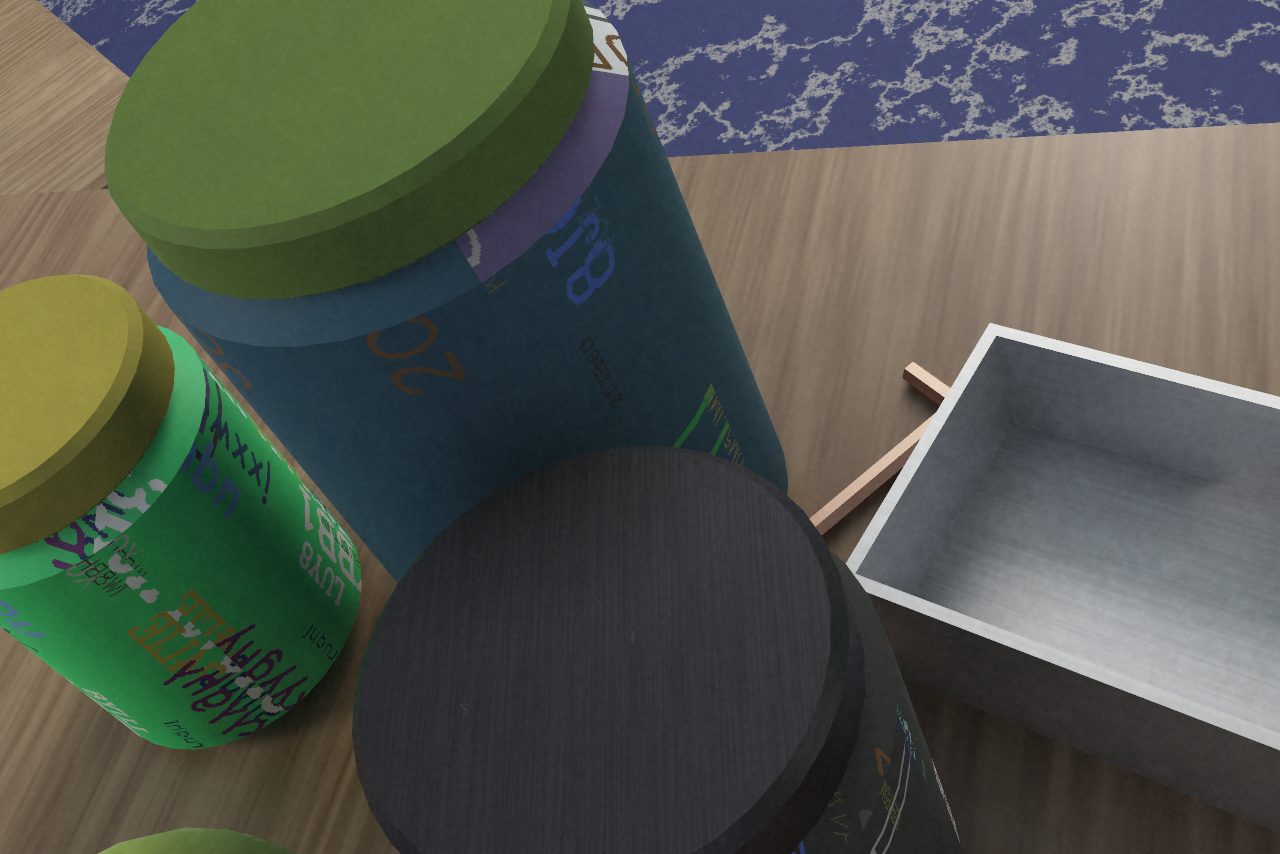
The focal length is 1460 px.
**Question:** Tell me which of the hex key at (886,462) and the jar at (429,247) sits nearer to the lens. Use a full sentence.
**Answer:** Between the hex key at (886,462) and the jar at (429,247), the one that comes first in depth is the jar.

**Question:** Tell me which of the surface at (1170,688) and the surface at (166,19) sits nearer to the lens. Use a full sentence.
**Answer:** Between the surface at (1170,688) and the surface at (166,19), the one that comes first in depth is the surface at (1170,688).

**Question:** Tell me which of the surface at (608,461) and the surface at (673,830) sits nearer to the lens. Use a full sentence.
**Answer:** Between the surface at (608,461) and the surface at (673,830), the one that comes first in depth is the surface at (673,830).

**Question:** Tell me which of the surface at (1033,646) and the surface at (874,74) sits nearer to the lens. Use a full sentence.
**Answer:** Between the surface at (1033,646) and the surface at (874,74), the one that comes first in depth is the surface at (1033,646).

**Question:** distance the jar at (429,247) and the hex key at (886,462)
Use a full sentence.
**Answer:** Taking depth into account, the jar at (429,247) and the hex key at (886,462) are 13.6 cm apart.

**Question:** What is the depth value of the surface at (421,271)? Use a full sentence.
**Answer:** By my estimate, the surface at (421,271) is 21.7 cm from the camera.

